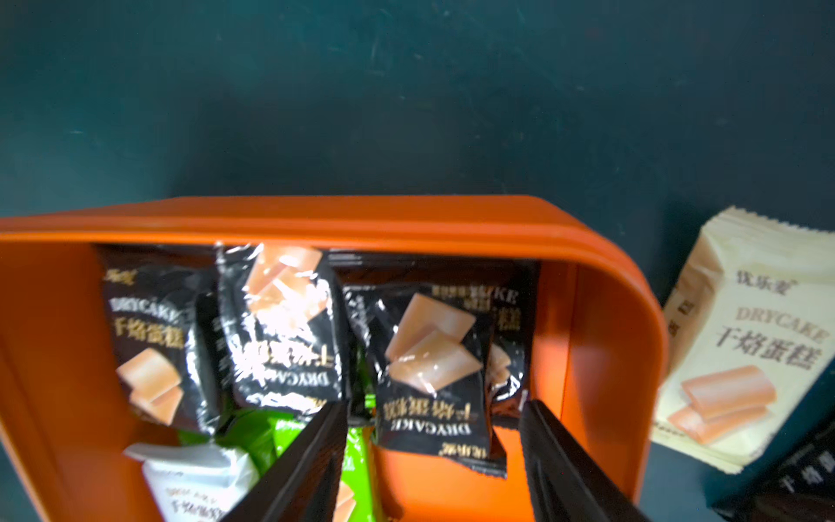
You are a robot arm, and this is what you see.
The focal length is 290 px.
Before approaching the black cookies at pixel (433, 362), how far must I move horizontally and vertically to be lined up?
Centering the claw on the black cookies at pixel (433, 362) means moving it 0.001 metres to the left and 0.021 metres up.
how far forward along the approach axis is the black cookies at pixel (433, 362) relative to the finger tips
The gripper's remaining advance to be level with the black cookies at pixel (433, 362) is 0.005 metres.
